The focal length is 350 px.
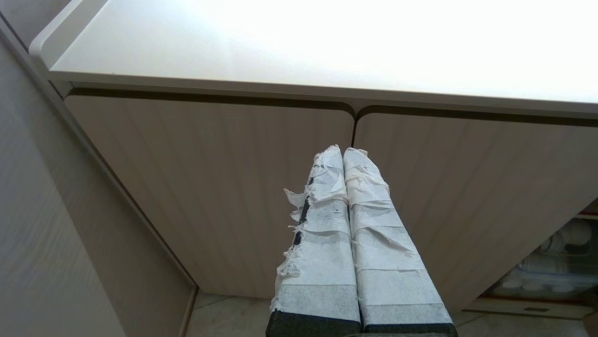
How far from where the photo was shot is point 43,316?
0.576 m

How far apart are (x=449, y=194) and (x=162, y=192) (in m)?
0.535

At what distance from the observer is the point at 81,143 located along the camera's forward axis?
2.062ft

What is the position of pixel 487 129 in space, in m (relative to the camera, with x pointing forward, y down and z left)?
(0.471, -0.053, -0.258)

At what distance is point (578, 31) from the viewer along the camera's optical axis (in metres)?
0.518

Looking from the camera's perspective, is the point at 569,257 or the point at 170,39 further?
the point at 569,257

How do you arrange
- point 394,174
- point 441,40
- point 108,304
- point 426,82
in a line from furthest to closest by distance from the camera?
point 108,304 → point 394,174 → point 441,40 → point 426,82

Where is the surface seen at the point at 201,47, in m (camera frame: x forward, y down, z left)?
(0.498, -0.167, 0.135)

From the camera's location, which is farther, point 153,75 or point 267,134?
point 267,134

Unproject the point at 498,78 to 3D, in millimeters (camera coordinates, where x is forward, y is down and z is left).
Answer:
(452, -118, -261)

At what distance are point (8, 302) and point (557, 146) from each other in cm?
81.6

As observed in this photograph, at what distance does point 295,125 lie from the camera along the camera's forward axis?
50.6 cm

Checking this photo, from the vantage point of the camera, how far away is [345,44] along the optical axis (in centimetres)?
49.9

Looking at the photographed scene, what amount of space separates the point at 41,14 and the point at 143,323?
28.04 inches

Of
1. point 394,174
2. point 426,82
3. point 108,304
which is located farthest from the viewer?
point 108,304

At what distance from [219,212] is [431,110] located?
46.1 cm

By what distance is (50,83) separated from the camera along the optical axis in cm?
51.6

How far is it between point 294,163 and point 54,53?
36.1 centimetres

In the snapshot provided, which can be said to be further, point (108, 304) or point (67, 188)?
point (108, 304)

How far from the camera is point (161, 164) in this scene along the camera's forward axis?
2.017ft

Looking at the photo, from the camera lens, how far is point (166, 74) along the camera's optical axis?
0.465 meters

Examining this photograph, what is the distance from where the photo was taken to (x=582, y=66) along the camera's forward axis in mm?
465

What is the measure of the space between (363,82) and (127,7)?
1.287ft
